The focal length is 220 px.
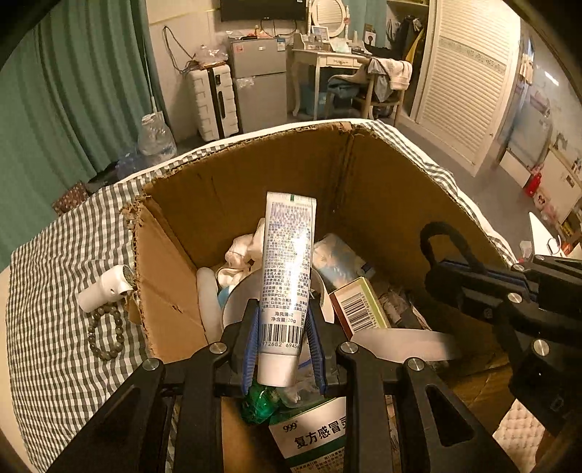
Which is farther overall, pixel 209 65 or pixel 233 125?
pixel 233 125

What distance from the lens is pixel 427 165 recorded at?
0.39 meters

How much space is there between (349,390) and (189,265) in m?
0.20

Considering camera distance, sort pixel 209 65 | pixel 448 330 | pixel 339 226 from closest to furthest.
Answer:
pixel 448 330, pixel 339 226, pixel 209 65

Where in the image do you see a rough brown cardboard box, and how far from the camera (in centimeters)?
[381,189], 21.1 centimeters

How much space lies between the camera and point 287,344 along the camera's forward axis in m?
0.10

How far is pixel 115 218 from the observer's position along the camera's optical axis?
0.32 m

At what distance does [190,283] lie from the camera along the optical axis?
0.20m

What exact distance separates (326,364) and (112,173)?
6.980 feet

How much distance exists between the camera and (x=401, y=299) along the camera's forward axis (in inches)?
7.64

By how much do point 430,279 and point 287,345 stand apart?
0.251ft

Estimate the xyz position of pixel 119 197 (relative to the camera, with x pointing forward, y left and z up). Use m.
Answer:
(0.328, 0.300, 0.097)

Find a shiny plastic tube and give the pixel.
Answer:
(287, 269)

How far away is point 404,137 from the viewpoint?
46.2 centimetres

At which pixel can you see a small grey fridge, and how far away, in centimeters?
(256, 78), 123.0 centimeters

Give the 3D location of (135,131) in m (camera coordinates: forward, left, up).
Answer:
(1.428, 1.261, 1.014)

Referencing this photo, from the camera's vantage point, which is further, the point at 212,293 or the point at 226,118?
the point at 226,118

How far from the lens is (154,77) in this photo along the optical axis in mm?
1142

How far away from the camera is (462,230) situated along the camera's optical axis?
140 millimetres

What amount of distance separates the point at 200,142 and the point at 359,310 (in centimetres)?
184.7
